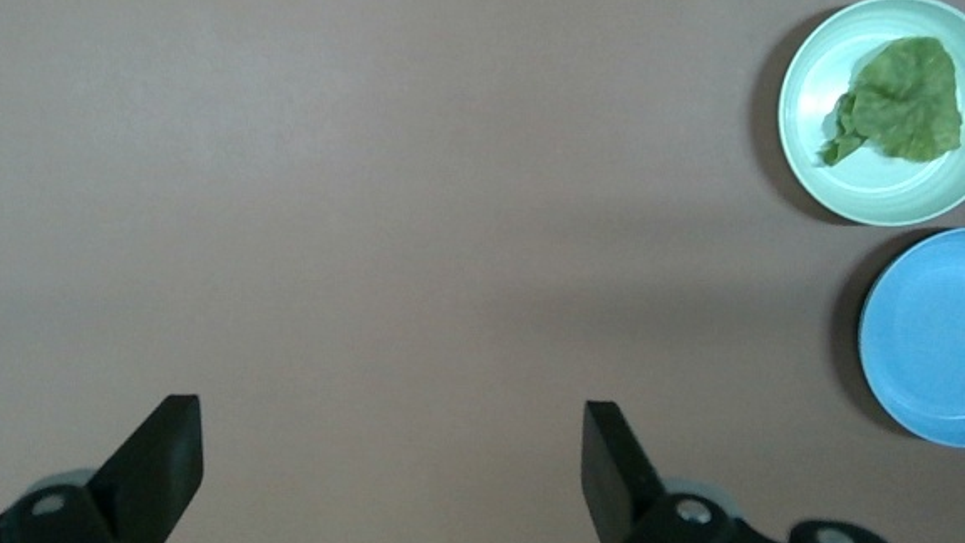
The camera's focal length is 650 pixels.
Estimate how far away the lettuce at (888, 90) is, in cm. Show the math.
Actual size ~ 9.6 cm
Edges: (887, 46), (891, 155)
Size in pixels = sqrt((891 - 887)**2 + (155 - 46)**2) = 109 px
Distance = focal length * actual size / size in pixels = 650 * 9.6 / 109 = 57.2 cm
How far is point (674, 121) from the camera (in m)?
0.584
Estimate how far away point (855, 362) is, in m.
0.593
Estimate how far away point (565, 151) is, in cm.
58.7
